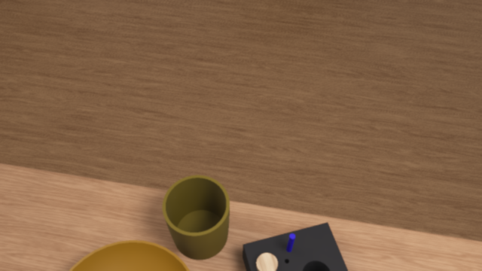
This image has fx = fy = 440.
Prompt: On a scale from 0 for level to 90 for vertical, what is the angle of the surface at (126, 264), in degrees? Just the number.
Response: 40

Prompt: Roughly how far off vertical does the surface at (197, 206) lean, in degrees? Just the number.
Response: 4

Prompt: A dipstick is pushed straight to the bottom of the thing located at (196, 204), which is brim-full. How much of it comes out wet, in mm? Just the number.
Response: 85

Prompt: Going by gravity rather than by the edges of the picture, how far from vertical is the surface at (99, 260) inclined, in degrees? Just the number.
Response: 35

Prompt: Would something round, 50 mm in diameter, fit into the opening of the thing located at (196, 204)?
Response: Yes.

